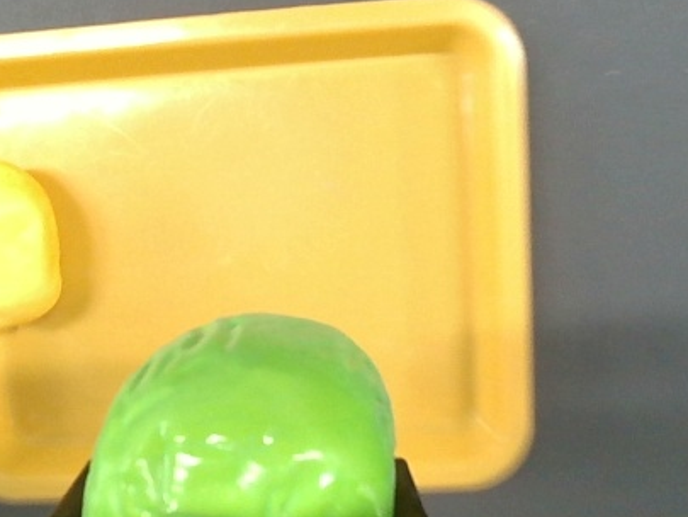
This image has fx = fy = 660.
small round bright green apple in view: yes
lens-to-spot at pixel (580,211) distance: 38.4 cm
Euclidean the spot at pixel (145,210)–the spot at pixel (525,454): 26.7 cm
